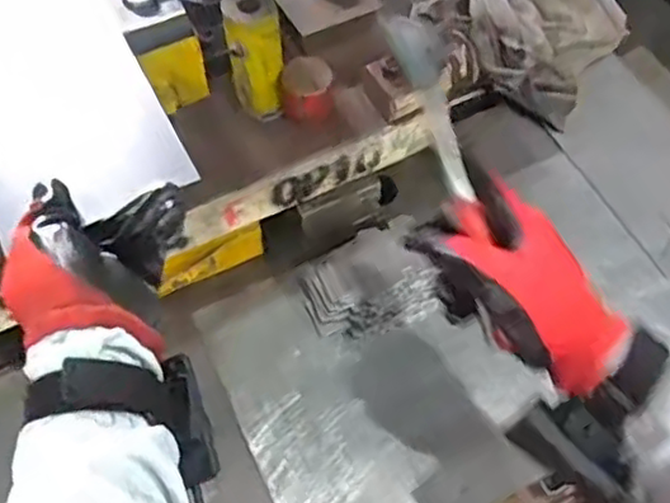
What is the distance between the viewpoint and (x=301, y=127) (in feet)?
1.890

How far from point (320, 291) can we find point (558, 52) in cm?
37.4

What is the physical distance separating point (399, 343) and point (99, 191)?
0.984 feet

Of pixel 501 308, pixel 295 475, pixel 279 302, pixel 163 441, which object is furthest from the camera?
pixel 279 302

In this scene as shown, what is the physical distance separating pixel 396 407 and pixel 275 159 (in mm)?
248

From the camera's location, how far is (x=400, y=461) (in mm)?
577

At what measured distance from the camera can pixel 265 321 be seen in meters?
0.648

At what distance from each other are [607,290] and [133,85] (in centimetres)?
46.0

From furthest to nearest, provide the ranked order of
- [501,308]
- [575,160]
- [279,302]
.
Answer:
1. [575,160]
2. [279,302]
3. [501,308]

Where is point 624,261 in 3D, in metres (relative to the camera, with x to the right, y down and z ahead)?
(0.277, 0.009, 0.678)

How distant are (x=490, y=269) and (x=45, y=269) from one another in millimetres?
237

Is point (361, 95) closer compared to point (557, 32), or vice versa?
point (361, 95)

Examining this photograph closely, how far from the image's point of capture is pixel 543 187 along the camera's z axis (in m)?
0.726

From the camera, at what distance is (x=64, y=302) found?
368mm

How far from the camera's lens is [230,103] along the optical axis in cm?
59.2

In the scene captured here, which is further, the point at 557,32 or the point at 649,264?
the point at 557,32

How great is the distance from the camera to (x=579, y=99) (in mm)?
756

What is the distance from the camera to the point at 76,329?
357 mm

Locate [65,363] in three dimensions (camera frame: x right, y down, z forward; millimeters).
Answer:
(-123, 52, 343)

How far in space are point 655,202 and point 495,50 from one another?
0.237m

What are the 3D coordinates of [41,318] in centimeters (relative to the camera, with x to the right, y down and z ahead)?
(-14.5, 3.3, 36.9)

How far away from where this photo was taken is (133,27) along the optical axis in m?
0.529

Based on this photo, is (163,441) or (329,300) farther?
(329,300)
